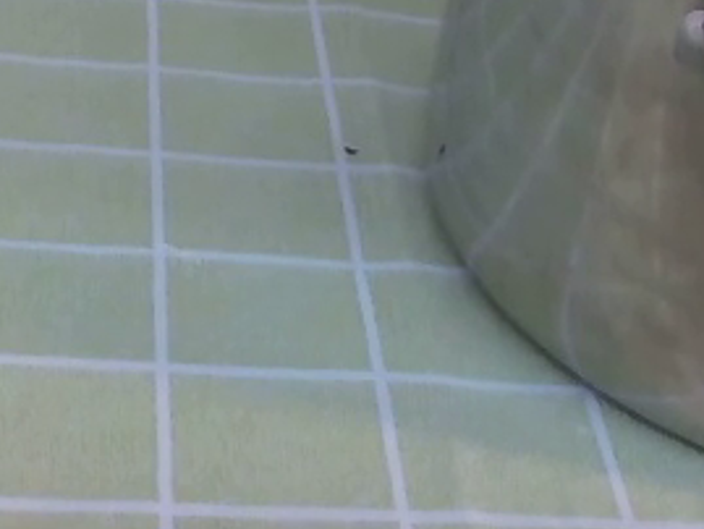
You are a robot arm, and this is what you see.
**Question:** How far off is the spot at [645, 234] from the spot at [545, 265], in m? No need to be exact.
**Answer:** A straight line from the spot at [545, 265] to the spot at [645, 234] would be 0.03 m long.

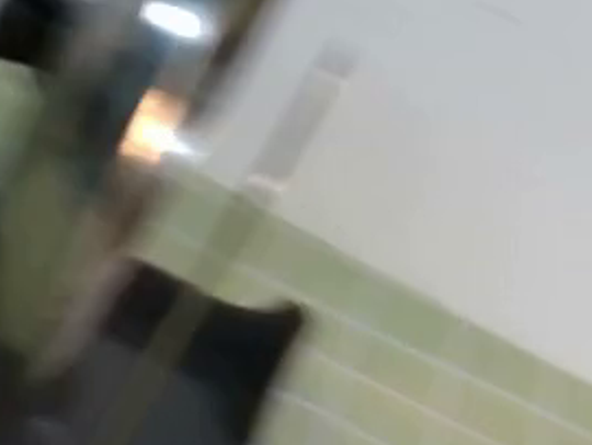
**Question:** How far off is the spot at [266, 82] from the spot at [332, 23], in m? No need to be exact.
**Answer:** A straight line from the spot at [332, 23] to the spot at [266, 82] would be 0.05 m long.

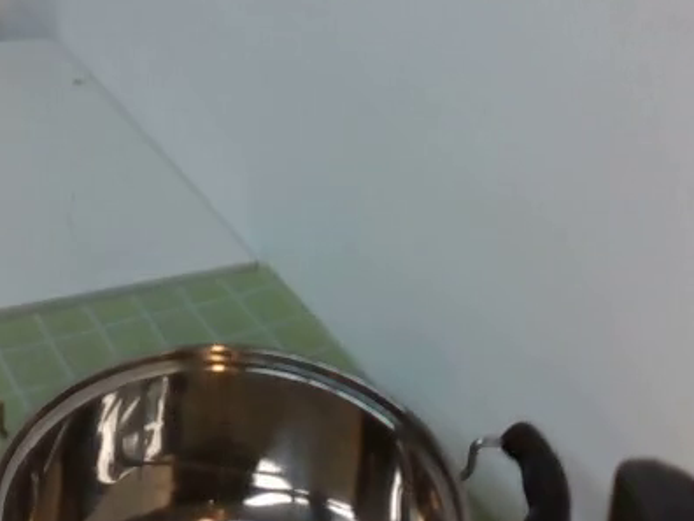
**Question:** How far off is the spot at [109, 7] from the spot at [247, 249], in m? No need to be exact.
**Answer:** A straight line from the spot at [247, 249] to the spot at [109, 7] would be 0.36 m long.

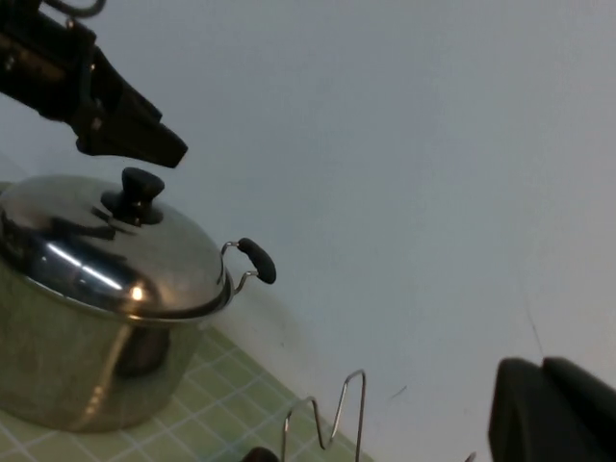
**Question:** How far off is the spot at [191, 406] from the spot at [165, 282], in m? No need to be exact.
**Answer:** A straight line from the spot at [165, 282] to the spot at [191, 406] would be 0.18 m long.

